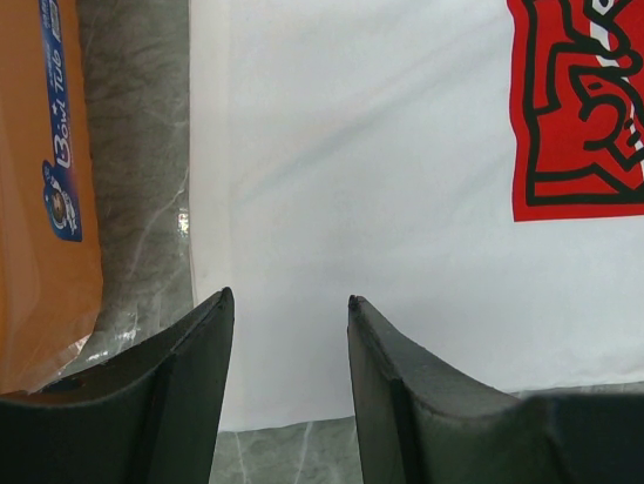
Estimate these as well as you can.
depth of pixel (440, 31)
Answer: The depth is 31.8 cm.
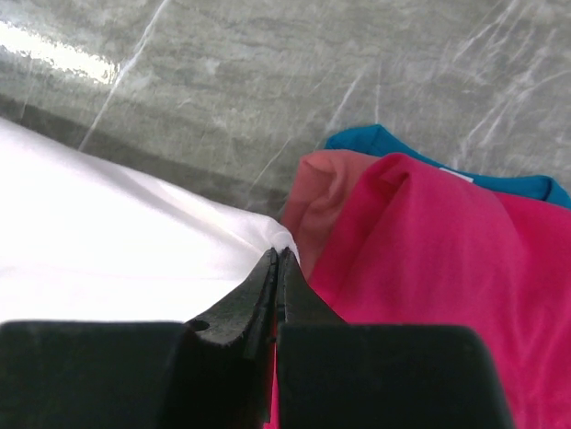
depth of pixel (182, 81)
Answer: The depth is 20.1 cm.
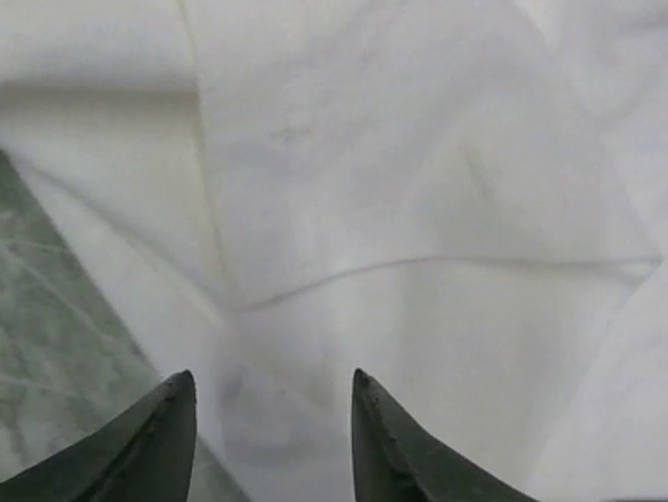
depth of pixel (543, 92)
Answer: The depth is 16.9 cm.
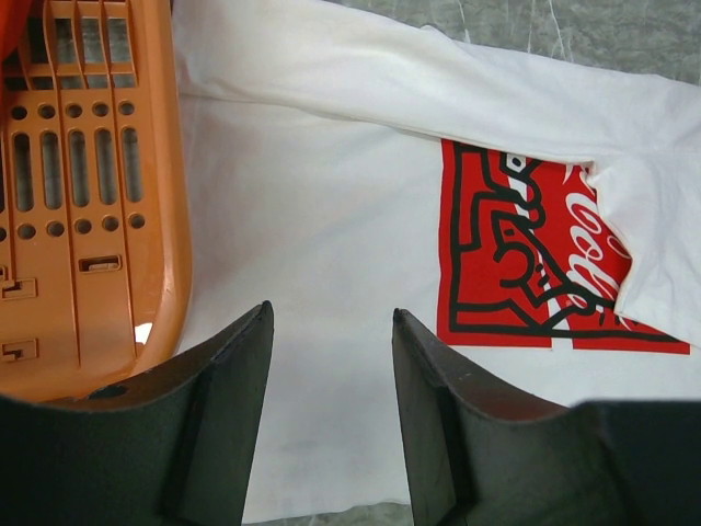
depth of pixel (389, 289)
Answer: The depth is 33.1 cm.
